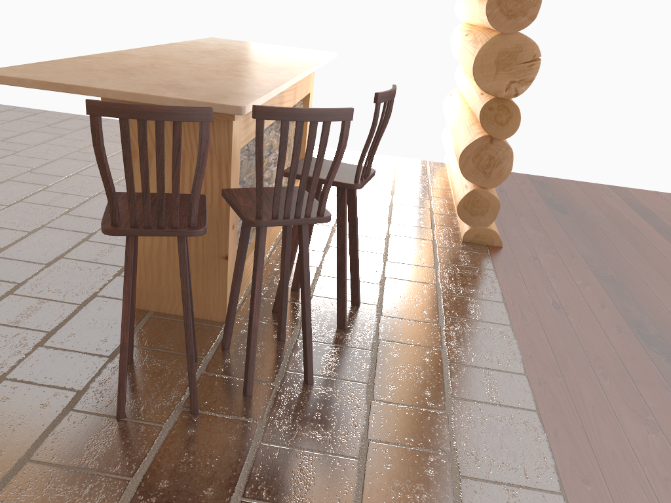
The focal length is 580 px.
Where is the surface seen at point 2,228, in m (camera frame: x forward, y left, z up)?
(4.06, 2.33, 0.16)

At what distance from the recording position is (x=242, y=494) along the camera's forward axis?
214cm

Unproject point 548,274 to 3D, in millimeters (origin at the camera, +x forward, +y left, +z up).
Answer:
(4320, -1586, -168)

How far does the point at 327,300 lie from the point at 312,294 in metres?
0.11

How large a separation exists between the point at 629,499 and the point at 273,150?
2.88m

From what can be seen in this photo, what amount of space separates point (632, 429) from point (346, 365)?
4.53ft

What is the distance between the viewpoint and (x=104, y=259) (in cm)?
379

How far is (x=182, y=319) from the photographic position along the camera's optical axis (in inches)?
126

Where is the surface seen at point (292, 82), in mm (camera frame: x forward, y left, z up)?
(3375, 249, 980)

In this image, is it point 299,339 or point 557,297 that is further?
point 557,297

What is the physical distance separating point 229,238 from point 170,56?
1455 mm

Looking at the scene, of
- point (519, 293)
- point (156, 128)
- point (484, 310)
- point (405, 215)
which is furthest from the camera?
point (405, 215)

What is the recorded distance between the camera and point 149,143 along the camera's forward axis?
2878mm

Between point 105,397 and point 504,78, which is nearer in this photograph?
point 105,397

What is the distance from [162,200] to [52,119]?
593 centimetres

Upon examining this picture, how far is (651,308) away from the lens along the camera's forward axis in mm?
3958

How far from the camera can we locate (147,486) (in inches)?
83.8

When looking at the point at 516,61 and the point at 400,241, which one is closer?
the point at 516,61

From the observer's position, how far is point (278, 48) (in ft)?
16.8

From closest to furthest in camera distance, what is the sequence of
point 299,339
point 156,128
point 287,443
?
point 156,128
point 287,443
point 299,339

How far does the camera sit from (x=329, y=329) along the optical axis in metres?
3.27

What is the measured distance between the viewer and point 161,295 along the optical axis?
10.5ft

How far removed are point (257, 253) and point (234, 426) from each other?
0.74 m
